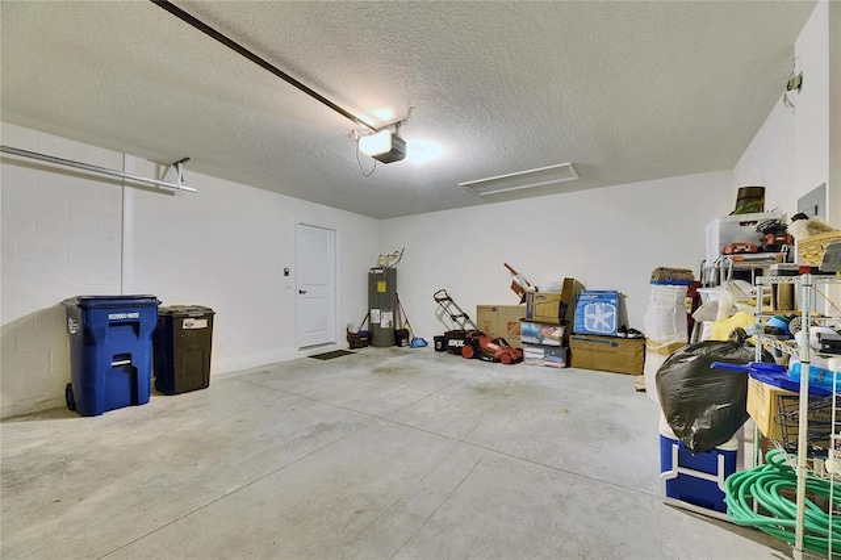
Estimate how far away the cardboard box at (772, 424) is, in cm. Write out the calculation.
Endpoints: (747, 401), (830, 428)
Real size: about 30.7 cm
Size in pixels = sqrt((830 - 747)^2 + (428 - 401)^2) = 87 px
Focal length: about 320 px
Depth = focal length * real size / size in pixels = 320 * 30.7 / 87 = 112.9 cm
